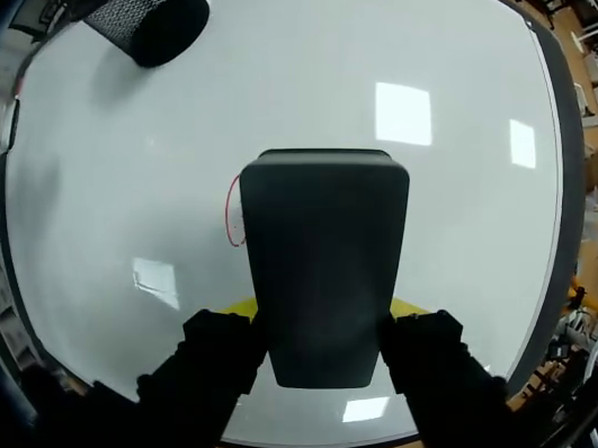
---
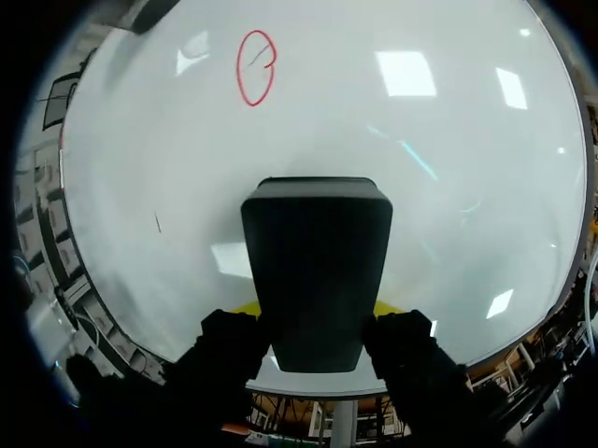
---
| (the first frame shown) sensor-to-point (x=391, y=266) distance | 3 inches |
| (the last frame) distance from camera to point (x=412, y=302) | 4 inches |
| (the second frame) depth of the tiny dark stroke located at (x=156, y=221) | 4 inches |
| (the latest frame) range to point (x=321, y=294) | 3 inches |
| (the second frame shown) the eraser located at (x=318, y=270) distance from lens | 3 inches |
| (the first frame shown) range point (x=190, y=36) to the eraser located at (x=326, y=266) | 8 inches |
